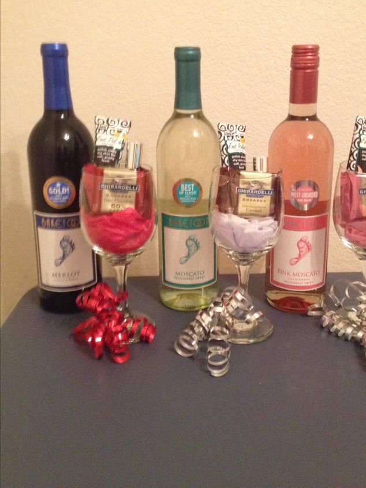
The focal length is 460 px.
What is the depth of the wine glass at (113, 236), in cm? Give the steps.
Opposite edges: (119, 167), (119, 293)
Physical size ≈ 14.7 cm
Apparent size = 293 − 167 = 126 px
Depth = focal length × physical size ÷ apparent size = 460 × 14.7 ÷ 126 = 53.7 cm
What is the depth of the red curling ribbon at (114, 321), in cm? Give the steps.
Opposite edges: (77, 297), (129, 358)
Physical size ≈ 9.8 cm
Apparent size = √((129 − 77)² + (358 − 297)²) = 80 px
Depth = focal length × physical size ÷ apparent size = 460 × 9.8 ÷ 80 = 56.4 cm
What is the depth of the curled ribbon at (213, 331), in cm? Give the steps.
Opposite edges: (238, 286), (193, 357)
Physical size ≈ 10.2 cm
Apparent size = √((238 − 193)² + (357 − 286)²) = 84 px
Depth = focal length × physical size ÷ apparent size = 460 × 10.2 ÷ 84 = 55.9 cm
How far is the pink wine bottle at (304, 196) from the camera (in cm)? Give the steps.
Opposite edges: (303, 44), (297, 314)
Physical size ≈ 35.8 cm
Apparent size = √((303 − 297)² + (314 − 44)²) = 270 px
Depth = focal length × physical size ÷ apparent size = 460 × 35.8 ÷ 270 = 61.0 cm
